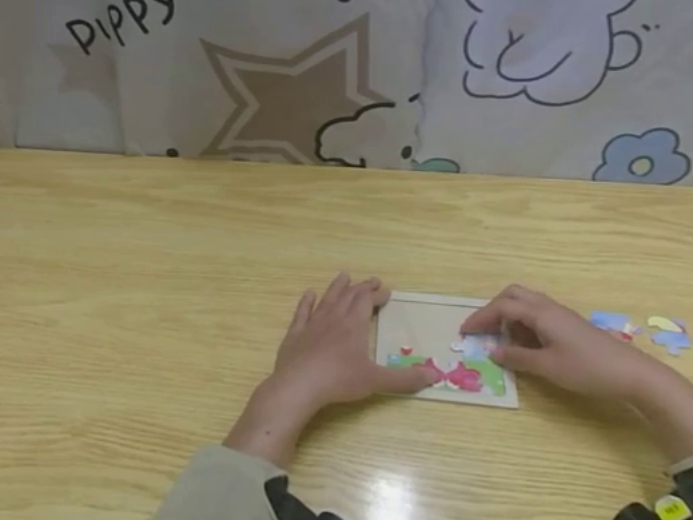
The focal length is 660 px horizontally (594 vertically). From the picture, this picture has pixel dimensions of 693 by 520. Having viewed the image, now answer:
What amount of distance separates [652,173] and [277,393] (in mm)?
488

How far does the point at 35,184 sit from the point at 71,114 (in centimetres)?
9.4

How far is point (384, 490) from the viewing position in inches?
18.74

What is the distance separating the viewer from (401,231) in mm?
659

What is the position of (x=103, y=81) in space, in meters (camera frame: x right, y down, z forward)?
(-0.256, -0.209, 0.659)

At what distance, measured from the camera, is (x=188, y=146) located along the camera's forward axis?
0.707 m

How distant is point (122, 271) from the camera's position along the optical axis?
1.964 feet

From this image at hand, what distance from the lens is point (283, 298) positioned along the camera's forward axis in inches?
22.94

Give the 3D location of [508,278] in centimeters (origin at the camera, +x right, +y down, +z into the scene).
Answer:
(14.7, 1.7, 61.9)

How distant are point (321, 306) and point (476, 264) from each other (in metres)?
0.165

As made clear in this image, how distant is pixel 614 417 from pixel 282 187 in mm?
383

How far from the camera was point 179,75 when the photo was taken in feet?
2.058

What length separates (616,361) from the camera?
471mm

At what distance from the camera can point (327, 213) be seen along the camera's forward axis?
672 millimetres

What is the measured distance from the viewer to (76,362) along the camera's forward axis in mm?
531

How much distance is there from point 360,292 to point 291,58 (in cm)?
25.8

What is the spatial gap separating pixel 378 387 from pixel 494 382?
0.328 feet

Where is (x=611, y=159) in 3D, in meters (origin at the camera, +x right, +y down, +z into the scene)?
(0.273, -0.117, 0.698)
